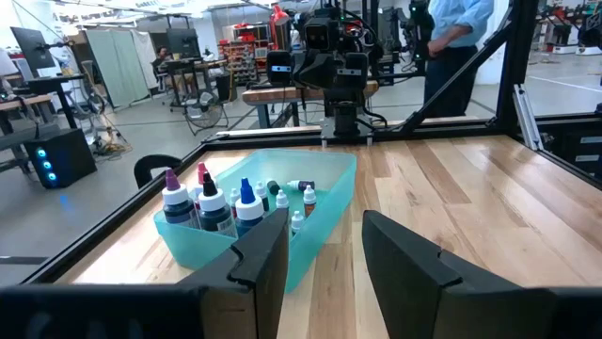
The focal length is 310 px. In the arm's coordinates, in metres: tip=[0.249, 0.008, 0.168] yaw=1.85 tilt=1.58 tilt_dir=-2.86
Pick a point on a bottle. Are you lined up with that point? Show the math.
Bottle: at (179, 210)
Where the gripper would land if it went straight down: below the image
Error right in the image: about -0.163 m
Error up in the image: about 0.218 m
Image right, in the arm's axes = (cos(yaw), sin(yaw)) = (cos(1.85), sin(1.85)) = (-0.276, 0.961)
Image up, in the arm's axes = (-sin(yaw), cos(yaw)) = (-0.961, -0.276)
Move = error right * image right + error up * image up = -0.163 * (-0.276, 0.961) + 0.218 * (-0.961, -0.276) = (-0.165, -0.217) m
New position = tip + move = (0.249, 0.008) + (-0.165, -0.217) = (0.084, -0.209) m
Length of the move = sqrt((-0.165)^2 + (-0.217)^2) = 0.273 m
Lined up (within 0.02 m)? 0.273 >= 0.02, so no
